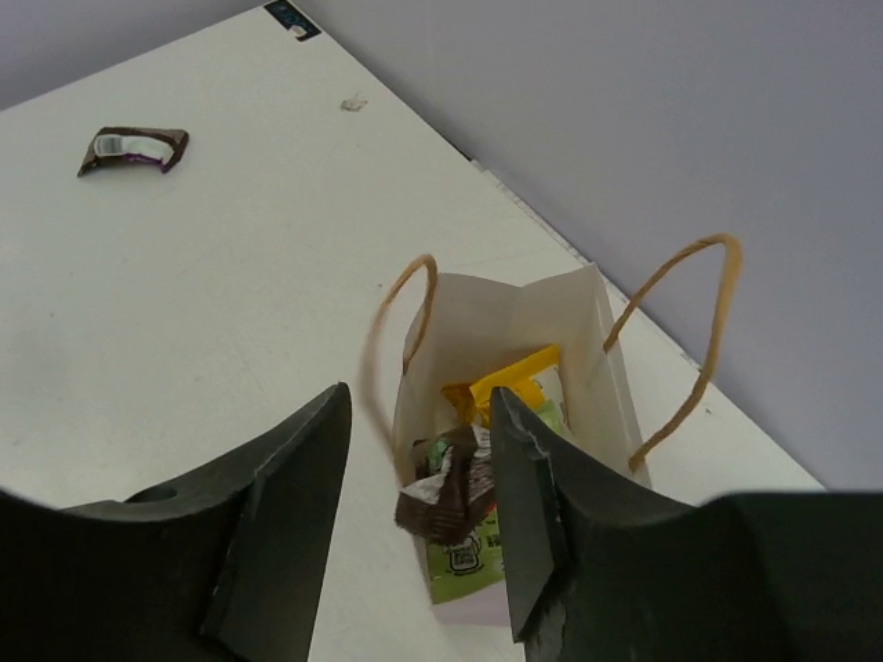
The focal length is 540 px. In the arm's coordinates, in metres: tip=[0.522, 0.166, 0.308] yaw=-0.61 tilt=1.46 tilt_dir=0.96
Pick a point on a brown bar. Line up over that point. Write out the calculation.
Brown bar: at (449, 504)
Where the gripper would land: (426, 479)
Error right in the picture ≈ 0.008 m
Error up in the picture ≈ -0.011 m
Picture right, in the arm's axes = (cos(yaw), sin(yaw)) = (cos(-0.61), sin(-0.61)) = (0.820, -0.573)
Picture up, in the arm's axes = (-sin(yaw), cos(yaw)) = (0.573, 0.820)
Move = error right × picture right + error up × picture up = 0.008 × (0.820, -0.573) + (-0.011) × (0.573, 0.820) = (0.000, -0.014) m
Target = tip + move = (0.522, 0.166) + (0.000, -0.014) = (0.522, 0.152) m
Distance to move = √(0.000² + (-0.014)²) = 0.014 m
Lined up before the move (within 0.02 m)? 0.014 < 0.02, so yes
